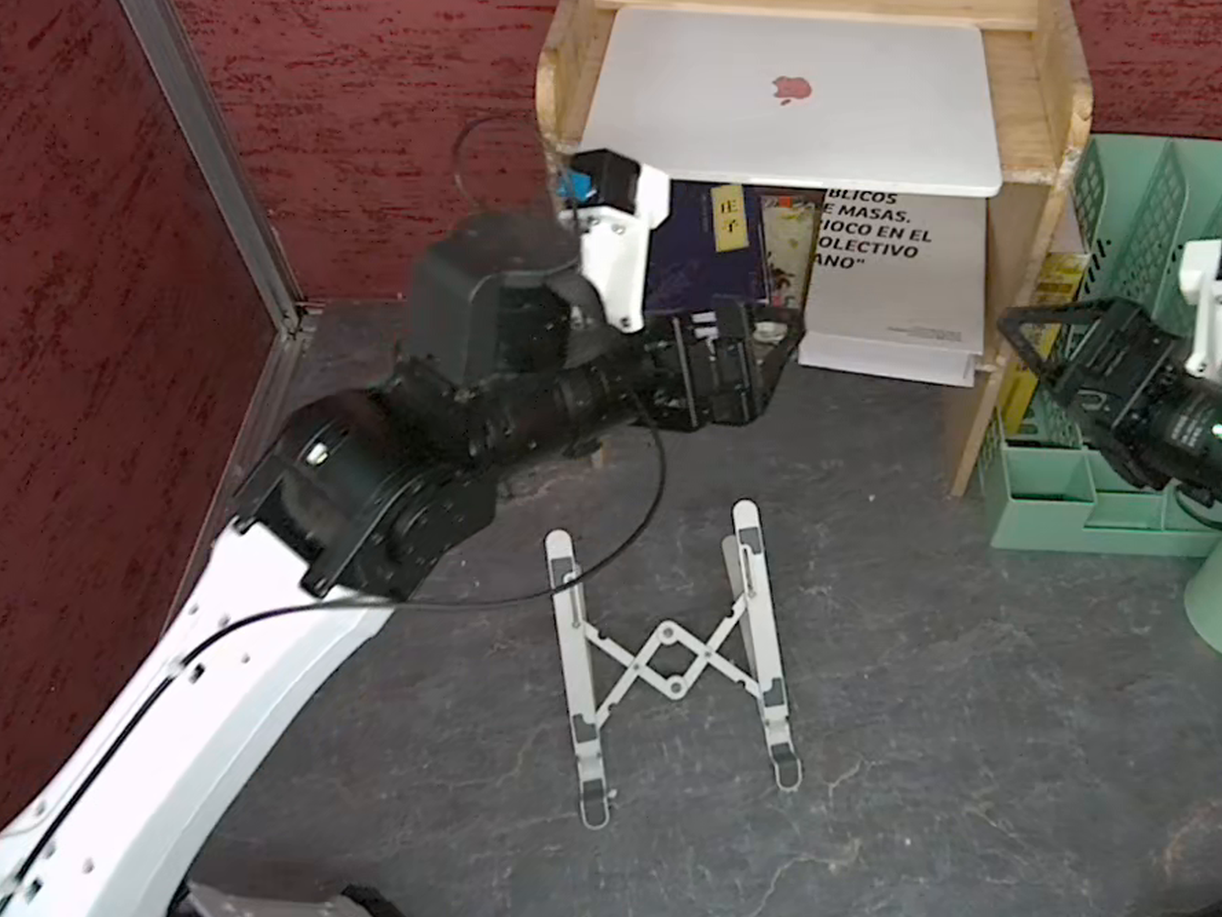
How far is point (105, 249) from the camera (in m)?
0.909
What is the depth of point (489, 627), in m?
0.962
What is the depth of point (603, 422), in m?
0.503
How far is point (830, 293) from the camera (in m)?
0.895
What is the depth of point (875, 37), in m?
0.825
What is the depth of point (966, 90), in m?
0.771
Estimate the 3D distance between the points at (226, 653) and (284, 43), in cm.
79.4
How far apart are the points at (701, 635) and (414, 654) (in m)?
0.283
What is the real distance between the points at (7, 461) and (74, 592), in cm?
14.4
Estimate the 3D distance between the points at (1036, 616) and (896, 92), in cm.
52.4
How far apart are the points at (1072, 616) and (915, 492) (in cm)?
19.9
